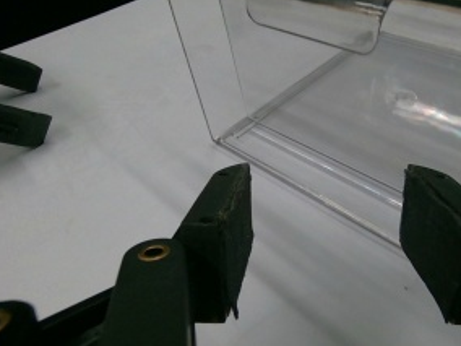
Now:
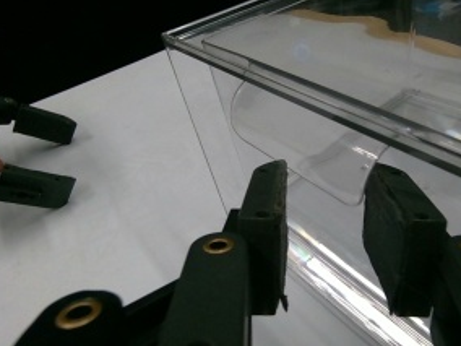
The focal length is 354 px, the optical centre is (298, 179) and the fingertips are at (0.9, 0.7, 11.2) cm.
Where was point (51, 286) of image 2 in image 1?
[40, 213]
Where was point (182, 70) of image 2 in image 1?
out of view
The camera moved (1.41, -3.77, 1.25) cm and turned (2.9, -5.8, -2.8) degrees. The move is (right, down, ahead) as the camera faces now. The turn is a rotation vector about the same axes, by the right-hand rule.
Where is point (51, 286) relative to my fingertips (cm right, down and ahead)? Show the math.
In image 1: (40, 213)
Lens distortion: small
Without the rotation = (40, 213) rotated by (-2.9, 5.8, 2.8) degrees = (88, 217)
Parallax in y = 217 - 286 = -69 px
Pixels from centre = 217 - 179 = 38 px
Depth = (focal length * move down - pixels from centre * move ahead) / parallax = (354 * (-3.77) - 38 * 1.25) / (-69) = (-1334.58 - 47.5) / (-69) = -1382.08 / (-69) = 20.0 cm
Right of the camera ≈ -14.1 cm
Down from the camera ≈ 6.1 cm
Offset = (right, down, depth) - fingertips = (-14.1, 6.1, 20.0) - (0.9, 0.7, 11.2) = (-15.0, 5.4, 8.8) cm
Between the fingers? no
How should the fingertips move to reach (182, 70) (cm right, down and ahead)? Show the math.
In image 1: out of view, so can't triangulate
Depth by eye ≈ 14.5 cm
Right of the camera = (x - centre x) * depth / focal length = (182 - 298) * 14.5 / 354 = -4.8 cm
Down from the camera = (y - centre y) * depth / focal length = (70 - 179) * 14.5 / 354 = -4.5 cm
Offset = (right, down, depth) - fingertips = (-4.8, -4.5, 14.5) - (0.9, 0.7, 11.2) = (-5.7, -5.2, 3.3) cm
Between the fingers? no
